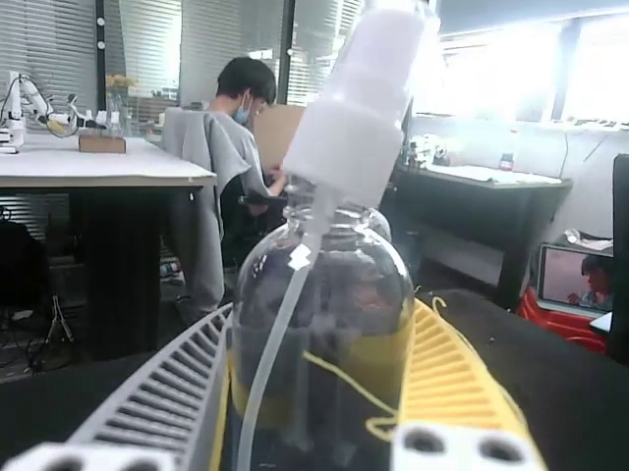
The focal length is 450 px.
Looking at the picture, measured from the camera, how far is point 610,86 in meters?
1.99

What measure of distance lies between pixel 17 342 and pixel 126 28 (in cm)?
181.3

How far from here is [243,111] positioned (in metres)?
1.97

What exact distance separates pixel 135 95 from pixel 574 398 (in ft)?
9.06

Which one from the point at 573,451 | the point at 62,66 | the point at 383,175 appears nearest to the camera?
the point at 383,175

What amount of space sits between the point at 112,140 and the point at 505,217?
1.75 m

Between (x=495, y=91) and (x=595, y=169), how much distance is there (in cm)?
72.8

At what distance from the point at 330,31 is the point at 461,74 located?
110.0cm

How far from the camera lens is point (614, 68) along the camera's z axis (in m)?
1.98

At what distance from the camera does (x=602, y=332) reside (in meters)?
0.73

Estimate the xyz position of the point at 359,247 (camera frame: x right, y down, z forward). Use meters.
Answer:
(0.013, 0.004, 0.099)

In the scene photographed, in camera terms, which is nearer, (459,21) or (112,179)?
(112,179)

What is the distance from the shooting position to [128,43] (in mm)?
2579

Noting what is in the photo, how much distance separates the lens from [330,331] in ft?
0.31

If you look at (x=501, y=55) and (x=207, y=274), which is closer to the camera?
(x=207, y=274)

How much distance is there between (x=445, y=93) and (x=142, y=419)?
2950 mm

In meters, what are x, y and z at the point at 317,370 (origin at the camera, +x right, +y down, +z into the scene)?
(0.003, 0.030, 0.096)

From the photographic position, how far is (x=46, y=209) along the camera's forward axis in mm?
2135

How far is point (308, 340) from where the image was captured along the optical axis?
96 millimetres

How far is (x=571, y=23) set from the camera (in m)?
2.14

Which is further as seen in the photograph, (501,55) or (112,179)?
(501,55)

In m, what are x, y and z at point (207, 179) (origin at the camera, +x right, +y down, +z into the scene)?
(-0.305, -0.164, 1.444)

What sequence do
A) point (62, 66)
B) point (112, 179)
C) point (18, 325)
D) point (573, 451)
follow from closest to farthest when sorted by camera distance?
point (573, 451), point (112, 179), point (18, 325), point (62, 66)
